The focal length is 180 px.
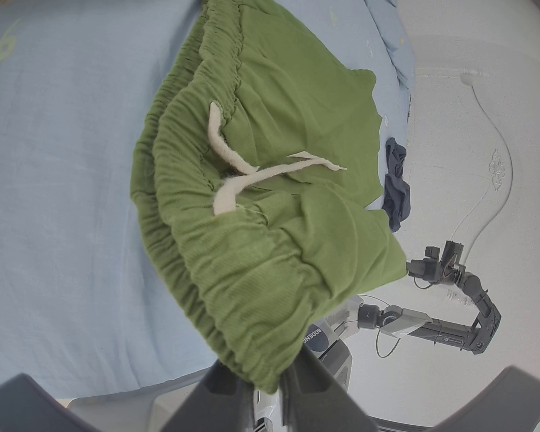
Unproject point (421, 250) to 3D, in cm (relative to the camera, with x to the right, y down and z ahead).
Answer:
(81.0, 16.3, 75.7)

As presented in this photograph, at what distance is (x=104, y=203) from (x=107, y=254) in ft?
0.102

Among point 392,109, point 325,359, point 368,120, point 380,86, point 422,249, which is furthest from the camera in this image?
point 422,249

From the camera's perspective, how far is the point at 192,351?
13.7 cm

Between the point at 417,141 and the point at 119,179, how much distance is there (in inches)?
50.36

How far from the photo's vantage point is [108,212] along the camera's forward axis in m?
0.082

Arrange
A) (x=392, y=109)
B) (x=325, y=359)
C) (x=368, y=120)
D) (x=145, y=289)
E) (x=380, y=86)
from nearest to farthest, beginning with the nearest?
(x=145, y=289), (x=325, y=359), (x=368, y=120), (x=380, y=86), (x=392, y=109)

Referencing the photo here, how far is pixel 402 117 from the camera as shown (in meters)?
0.702

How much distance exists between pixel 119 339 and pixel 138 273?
60mm

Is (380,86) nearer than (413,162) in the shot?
Yes

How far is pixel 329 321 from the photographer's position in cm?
38.6

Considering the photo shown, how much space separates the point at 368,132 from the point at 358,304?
50.8 centimetres

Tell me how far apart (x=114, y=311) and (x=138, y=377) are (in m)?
0.081

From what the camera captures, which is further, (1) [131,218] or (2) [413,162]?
(2) [413,162]

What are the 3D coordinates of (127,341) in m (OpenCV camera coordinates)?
(-0.111, 0.094, 0.091)

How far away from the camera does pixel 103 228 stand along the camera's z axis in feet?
0.264

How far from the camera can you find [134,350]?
0.095 m

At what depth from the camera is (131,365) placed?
92mm

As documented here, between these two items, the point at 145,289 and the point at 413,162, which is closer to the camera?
the point at 145,289

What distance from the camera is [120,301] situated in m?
0.088

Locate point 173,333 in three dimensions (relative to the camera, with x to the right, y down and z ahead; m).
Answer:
(-0.084, 0.101, 0.121)

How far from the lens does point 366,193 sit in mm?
360

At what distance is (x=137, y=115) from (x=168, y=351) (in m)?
0.187
